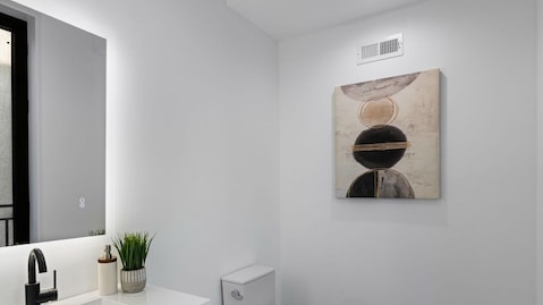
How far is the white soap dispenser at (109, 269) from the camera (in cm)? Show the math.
Edges: (107, 244), (108, 295)
Real span ≈ 21.2 cm
Apparent span = √((108 - 107)² + (295 - 244)²) = 51 px
Focal length ≈ 340 px
Distance = focal length × real span / apparent span = 340 × 21.2 / 51 = 141.3 cm
